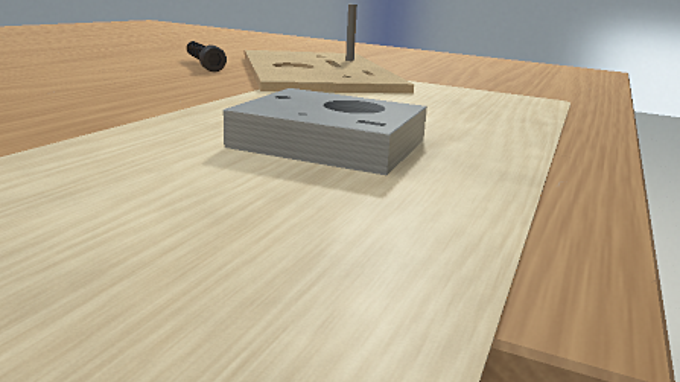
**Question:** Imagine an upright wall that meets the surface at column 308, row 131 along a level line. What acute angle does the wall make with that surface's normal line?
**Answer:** around 89 degrees

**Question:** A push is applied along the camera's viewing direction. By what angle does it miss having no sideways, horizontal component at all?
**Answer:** around 70 degrees

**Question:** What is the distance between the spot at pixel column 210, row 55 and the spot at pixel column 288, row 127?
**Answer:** around 11.6 inches

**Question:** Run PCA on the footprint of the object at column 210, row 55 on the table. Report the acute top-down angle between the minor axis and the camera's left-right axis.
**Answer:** around 28 degrees

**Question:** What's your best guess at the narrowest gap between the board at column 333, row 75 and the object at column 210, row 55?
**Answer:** around 0.9 inches

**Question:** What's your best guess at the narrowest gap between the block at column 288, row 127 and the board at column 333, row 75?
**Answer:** around 3.9 inches

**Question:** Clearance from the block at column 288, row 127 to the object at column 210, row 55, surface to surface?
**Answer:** around 8.1 inches

